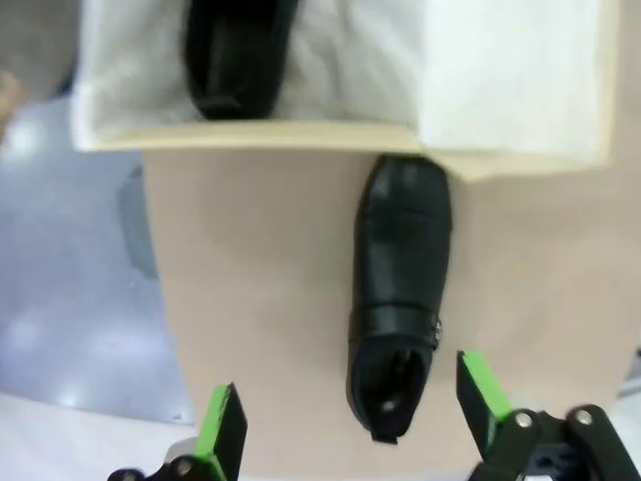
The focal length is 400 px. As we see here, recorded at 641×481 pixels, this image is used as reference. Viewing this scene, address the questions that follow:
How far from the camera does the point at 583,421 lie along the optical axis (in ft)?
0.29

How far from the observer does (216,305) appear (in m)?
0.39

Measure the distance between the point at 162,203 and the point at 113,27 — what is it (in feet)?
0.60

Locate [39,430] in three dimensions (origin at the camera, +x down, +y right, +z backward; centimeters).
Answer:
(97.4, -150.0, -156.0)

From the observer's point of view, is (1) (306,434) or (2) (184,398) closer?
(1) (306,434)

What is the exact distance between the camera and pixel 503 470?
0.08 metres

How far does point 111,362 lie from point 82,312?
0.26 meters

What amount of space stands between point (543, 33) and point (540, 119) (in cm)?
7.2

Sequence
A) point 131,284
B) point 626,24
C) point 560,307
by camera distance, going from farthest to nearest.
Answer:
point 131,284 → point 560,307 → point 626,24

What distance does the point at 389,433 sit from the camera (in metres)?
0.33

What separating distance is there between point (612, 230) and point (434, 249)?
0.744 feet

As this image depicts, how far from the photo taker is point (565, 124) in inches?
11.60

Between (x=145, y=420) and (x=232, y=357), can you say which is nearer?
(x=232, y=357)

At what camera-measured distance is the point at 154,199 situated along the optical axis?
1.154 feet

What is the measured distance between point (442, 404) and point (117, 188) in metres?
1.23

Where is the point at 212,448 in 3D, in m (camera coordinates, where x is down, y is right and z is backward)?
(0.054, -0.029, -0.092)

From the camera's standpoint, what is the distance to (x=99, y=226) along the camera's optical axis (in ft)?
4.24

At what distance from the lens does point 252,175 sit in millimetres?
343

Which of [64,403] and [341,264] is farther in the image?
[64,403]

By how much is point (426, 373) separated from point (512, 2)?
0.981ft

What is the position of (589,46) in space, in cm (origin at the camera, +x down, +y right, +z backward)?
(-18.5, 24.8, -28.0)

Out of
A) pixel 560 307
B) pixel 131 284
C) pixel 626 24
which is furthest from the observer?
pixel 131 284

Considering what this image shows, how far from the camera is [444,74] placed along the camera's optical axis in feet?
0.68
